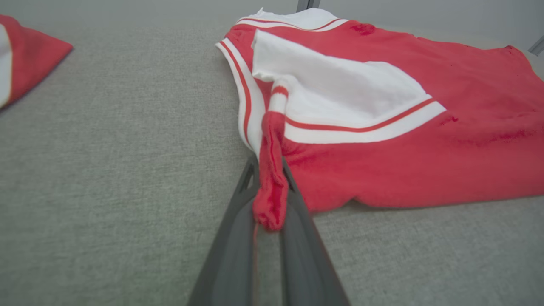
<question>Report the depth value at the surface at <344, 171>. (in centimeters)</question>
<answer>It's 12.5 cm away.</answer>
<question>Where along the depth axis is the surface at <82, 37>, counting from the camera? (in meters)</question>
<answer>I'd estimate 0.201 m.</answer>
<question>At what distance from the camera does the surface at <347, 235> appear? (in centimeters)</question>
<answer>I'd estimate 10.8 cm.</answer>
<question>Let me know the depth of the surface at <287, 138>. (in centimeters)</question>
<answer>Looks like 12.0 cm.</answer>
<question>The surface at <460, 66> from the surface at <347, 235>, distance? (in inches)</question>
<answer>Just about 10.7 in.</answer>
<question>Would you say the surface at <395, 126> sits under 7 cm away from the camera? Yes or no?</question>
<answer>No</answer>
